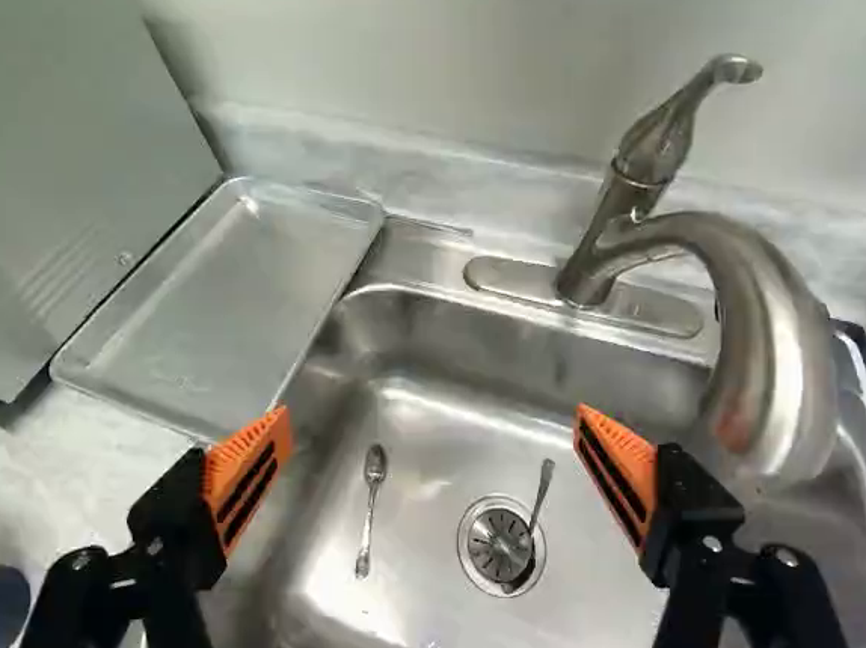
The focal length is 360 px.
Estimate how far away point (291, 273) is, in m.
0.415
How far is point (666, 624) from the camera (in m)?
0.085
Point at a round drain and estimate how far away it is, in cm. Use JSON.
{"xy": [498, 559], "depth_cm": 44.9}
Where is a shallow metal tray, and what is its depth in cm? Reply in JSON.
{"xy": [202, 336], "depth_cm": 37.3}
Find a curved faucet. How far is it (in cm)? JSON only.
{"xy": [770, 400], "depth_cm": 14.6}
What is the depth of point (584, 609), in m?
0.418
